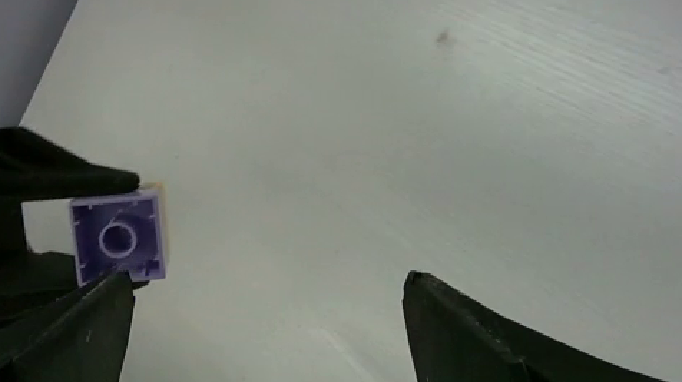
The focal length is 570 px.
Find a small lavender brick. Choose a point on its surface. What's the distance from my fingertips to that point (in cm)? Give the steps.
Where the fingertips would meet: at (266, 281), depth ≈ 14.9 cm
Small lavender brick: at (116, 226), depth ≈ 20.4 cm
Ahead = object depth - fingertip depth = 20.4 - 14.9 = 5.5 cm
Right of the fingertips ≈ -5.4 cm
Down from the fingertips ≈ -1.2 cm
Straight-line distance = √(ahead² + right² + down²) = √(5.5² + (-5.4)² + (-1.2)²) = 7.8 cm
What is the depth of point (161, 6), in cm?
61.7
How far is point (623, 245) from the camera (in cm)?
33.0
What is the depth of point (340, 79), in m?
0.47
